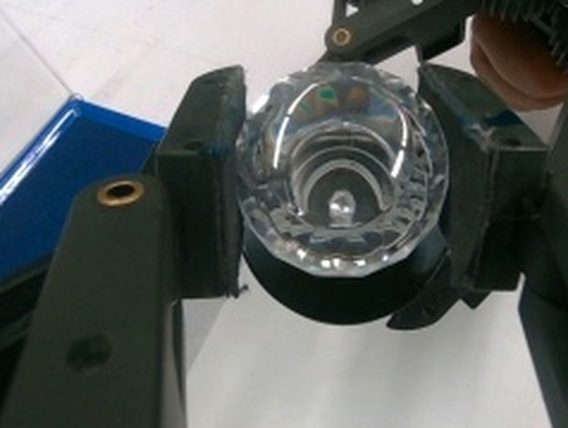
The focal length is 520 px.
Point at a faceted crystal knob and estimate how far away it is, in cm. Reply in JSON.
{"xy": [342, 170], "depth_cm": 9.4}
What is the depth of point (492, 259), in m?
0.087
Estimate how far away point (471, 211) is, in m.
0.087
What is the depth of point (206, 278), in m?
0.086
